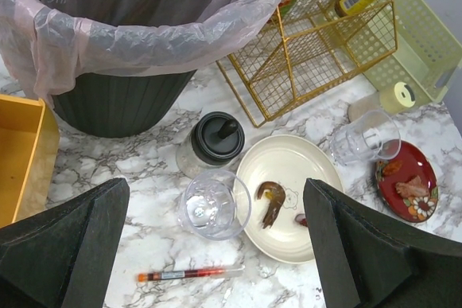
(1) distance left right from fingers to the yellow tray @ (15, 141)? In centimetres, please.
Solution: Approximately 20.1 centimetres to the left.
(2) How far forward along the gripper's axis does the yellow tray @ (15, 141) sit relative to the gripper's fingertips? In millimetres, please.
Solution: About 116 millimetres along the axis.
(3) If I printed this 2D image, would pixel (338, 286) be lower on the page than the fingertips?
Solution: Yes.
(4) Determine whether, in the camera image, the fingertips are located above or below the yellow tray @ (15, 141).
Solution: In the camera image, the fingertips are below the yellow tray @ (15, 141).
